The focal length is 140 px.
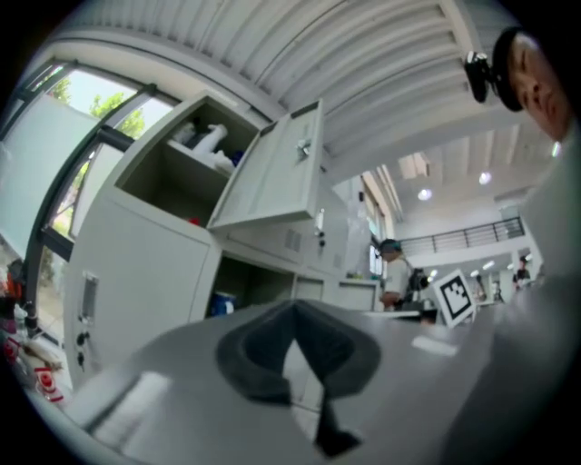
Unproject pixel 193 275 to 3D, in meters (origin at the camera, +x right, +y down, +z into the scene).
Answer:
(-0.208, 0.091, 0.249)

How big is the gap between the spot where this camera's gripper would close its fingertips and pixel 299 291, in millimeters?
346

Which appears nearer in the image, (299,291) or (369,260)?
(299,291)

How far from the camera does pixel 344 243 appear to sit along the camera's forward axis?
2.287ft

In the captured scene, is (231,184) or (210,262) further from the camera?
(231,184)

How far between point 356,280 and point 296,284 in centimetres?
18.7

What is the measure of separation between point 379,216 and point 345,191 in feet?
14.069

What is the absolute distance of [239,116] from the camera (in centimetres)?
39.1

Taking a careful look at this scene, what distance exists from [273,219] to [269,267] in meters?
0.253

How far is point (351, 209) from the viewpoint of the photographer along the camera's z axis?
92.8 cm

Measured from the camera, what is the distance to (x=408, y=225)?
5499mm

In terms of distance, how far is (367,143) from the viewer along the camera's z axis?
1.249m

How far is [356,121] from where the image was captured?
1.121 meters

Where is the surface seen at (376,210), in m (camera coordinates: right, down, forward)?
(3.536, -0.960, 5.156)

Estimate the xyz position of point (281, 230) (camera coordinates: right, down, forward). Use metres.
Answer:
(-0.031, -0.009, 0.432)

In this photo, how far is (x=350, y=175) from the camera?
1.532 m

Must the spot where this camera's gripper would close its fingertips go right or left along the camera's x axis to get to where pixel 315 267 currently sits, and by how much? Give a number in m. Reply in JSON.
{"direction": "right", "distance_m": 0.083}

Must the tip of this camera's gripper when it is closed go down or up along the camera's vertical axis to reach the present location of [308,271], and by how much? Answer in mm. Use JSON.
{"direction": "down", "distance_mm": 84}

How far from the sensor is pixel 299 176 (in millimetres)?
209

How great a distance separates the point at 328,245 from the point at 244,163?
0.456m

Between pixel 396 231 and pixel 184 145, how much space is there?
7.874 m

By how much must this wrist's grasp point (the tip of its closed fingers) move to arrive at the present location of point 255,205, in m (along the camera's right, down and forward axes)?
(-0.070, -0.101, 0.119)

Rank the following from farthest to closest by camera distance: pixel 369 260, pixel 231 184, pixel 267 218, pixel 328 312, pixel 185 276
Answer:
pixel 369 260, pixel 231 184, pixel 185 276, pixel 267 218, pixel 328 312

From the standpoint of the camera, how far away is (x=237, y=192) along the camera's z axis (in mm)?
323

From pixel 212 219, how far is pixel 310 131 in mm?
295

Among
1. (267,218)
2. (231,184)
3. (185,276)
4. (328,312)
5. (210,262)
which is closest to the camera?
(328,312)

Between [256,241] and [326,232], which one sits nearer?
[256,241]
